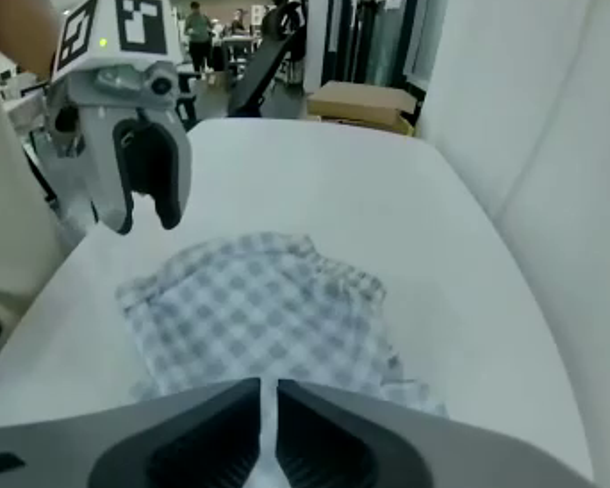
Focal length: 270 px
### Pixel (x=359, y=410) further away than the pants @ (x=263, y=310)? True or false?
False

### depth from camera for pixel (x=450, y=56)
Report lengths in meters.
Somewhere near 0.536 m.

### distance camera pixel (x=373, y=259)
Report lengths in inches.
Its depth is about 12.7 in.

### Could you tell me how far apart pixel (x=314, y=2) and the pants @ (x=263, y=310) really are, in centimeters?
Best guess: 400.2 cm.

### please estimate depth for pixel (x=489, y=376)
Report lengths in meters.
Its depth is about 0.225 m.

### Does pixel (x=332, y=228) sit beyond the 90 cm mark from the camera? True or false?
False

